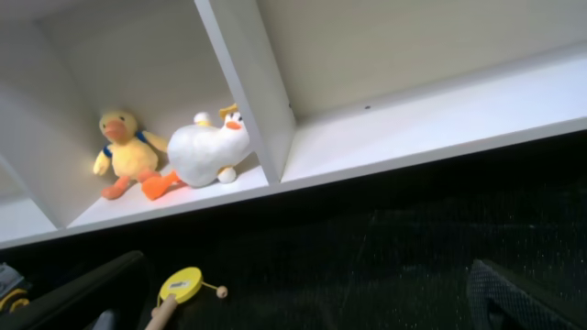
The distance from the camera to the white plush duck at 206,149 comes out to 34.3 cm.
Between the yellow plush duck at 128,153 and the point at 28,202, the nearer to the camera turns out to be the yellow plush duck at 128,153.
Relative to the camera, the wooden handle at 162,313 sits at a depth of 31.3 cm.
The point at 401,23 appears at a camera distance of 41.4 cm.
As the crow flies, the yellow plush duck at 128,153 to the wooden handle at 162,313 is 24.3 cm.
